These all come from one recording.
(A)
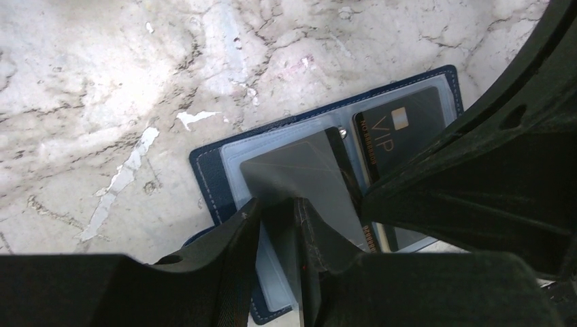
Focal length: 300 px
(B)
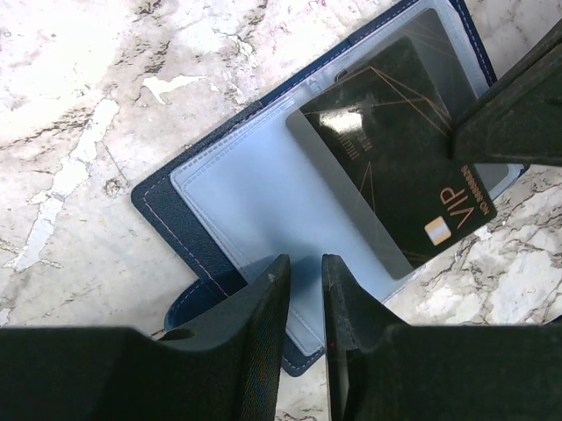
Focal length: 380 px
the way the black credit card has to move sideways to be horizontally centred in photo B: left.
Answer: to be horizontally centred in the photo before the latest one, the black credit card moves left.
